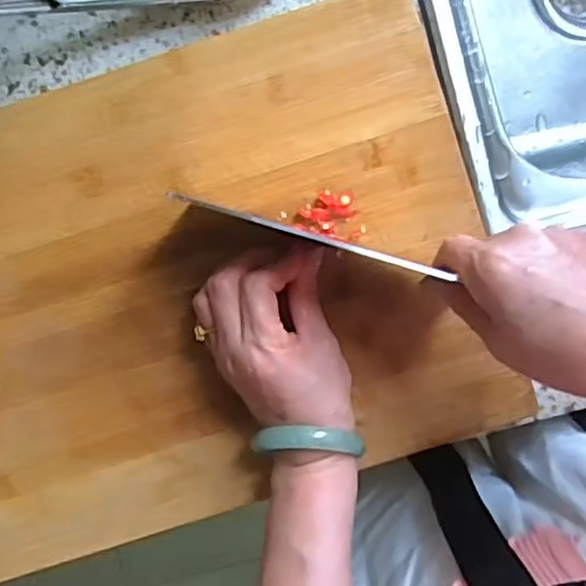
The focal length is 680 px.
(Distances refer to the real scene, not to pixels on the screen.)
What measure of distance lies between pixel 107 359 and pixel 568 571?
0.287 metres

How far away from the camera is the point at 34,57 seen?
1.432 ft

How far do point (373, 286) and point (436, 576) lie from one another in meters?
0.175

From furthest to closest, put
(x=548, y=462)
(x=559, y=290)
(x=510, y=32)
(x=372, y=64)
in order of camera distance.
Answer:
1. (x=510, y=32)
2. (x=548, y=462)
3. (x=372, y=64)
4. (x=559, y=290)

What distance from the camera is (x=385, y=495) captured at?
1.750ft

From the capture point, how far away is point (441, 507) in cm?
45.6

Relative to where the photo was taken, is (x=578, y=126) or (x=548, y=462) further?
(x=578, y=126)

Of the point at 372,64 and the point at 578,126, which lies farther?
the point at 578,126

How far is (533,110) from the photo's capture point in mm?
641

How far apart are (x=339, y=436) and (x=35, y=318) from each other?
206 millimetres

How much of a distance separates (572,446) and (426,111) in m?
0.240

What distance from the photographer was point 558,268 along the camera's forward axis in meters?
0.319

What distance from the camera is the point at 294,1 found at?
1.415ft

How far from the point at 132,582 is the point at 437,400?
1.106m

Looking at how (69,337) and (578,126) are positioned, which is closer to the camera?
(69,337)

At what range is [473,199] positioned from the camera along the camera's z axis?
0.429 metres

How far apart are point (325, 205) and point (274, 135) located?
5.5 cm

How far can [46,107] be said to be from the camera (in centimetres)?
41.7

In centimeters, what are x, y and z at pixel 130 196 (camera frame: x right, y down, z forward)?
(-10.3, -6.2, 42.6)

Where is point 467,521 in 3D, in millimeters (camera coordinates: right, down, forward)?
(103, 133, 424)

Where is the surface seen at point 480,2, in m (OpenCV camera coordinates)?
(0.179, -0.277, 0.624)

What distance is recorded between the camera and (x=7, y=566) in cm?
46.8

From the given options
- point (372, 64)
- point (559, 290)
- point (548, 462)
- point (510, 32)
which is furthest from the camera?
point (510, 32)
